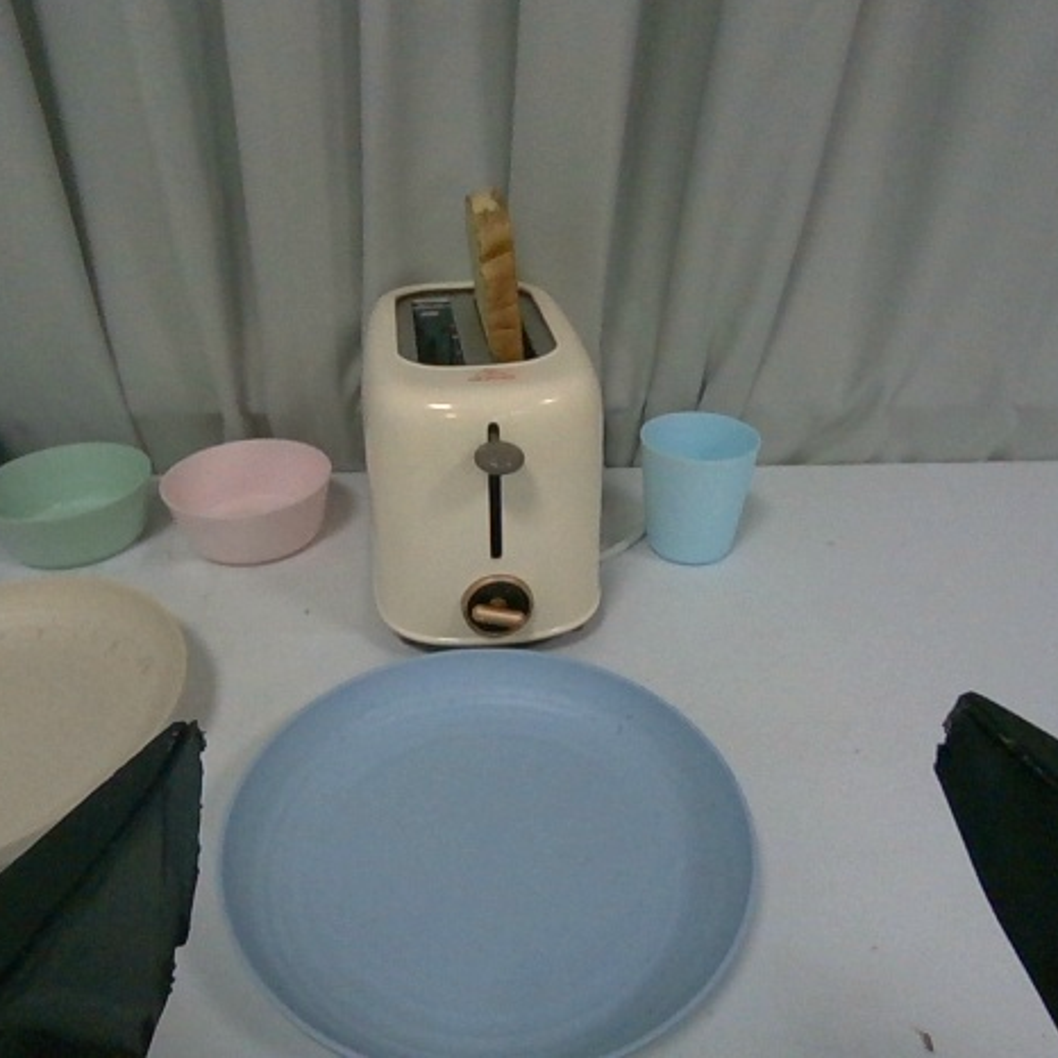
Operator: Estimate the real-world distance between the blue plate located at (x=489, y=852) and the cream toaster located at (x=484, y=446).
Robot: 18.8 cm
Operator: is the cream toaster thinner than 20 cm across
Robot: yes
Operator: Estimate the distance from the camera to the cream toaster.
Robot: 44.2 cm
